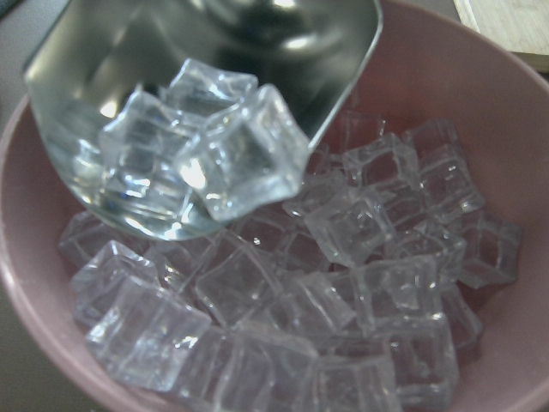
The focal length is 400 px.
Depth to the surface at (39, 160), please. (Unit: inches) 5.9 in
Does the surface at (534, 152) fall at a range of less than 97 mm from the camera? Nope
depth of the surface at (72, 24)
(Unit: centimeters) 14.4 cm
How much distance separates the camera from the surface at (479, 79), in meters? 0.186 m
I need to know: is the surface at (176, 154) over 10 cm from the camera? Yep
